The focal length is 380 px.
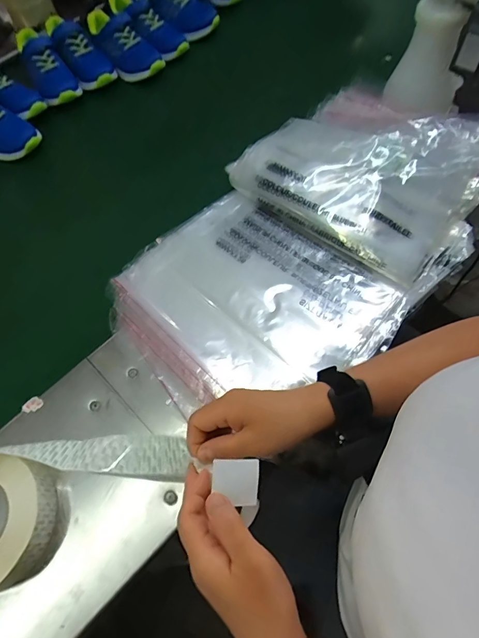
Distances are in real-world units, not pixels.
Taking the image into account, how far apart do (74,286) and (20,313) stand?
0.126 metres

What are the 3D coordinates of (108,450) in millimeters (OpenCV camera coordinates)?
(-140, 141, 410)

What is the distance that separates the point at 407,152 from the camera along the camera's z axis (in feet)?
1.690

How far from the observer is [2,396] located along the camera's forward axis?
809 millimetres

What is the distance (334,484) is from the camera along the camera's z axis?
462 millimetres

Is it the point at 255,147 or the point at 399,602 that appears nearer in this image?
the point at 399,602

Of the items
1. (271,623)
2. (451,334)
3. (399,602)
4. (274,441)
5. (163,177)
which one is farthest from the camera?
(163,177)

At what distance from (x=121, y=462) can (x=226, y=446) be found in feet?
0.473

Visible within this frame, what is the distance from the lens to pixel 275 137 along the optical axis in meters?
0.577

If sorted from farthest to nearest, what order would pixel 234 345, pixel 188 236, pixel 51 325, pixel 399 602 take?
pixel 51 325
pixel 188 236
pixel 234 345
pixel 399 602

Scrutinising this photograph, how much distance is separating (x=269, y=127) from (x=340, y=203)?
457 mm

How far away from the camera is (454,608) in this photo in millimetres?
164

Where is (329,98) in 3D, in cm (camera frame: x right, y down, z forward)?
(16.3, -39.7, 69.1)

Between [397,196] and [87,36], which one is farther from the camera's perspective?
[87,36]

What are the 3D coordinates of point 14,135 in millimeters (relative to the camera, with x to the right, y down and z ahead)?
(-422, -345, 720)

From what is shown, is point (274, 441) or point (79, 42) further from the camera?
point (79, 42)

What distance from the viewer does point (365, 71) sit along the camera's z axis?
29.50 inches

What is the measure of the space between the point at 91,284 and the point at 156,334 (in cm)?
37.9

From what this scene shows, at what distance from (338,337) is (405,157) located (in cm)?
26.2

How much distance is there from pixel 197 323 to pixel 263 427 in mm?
207

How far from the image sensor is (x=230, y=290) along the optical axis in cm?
51.5

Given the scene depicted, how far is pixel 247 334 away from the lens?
486mm

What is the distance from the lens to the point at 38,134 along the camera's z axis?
2.430 ft
